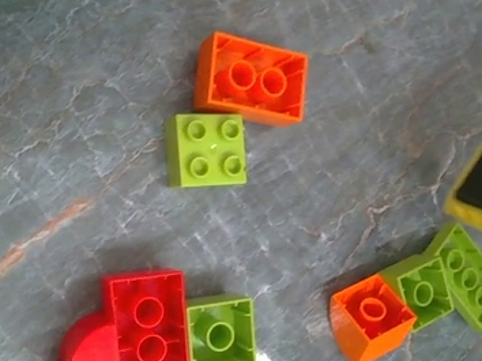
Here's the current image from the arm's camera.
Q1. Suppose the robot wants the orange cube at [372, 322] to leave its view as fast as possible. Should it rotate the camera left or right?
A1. left

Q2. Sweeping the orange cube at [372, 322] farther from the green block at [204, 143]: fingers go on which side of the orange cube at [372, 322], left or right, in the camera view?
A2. left

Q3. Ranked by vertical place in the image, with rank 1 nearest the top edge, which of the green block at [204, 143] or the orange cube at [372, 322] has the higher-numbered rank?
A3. the orange cube

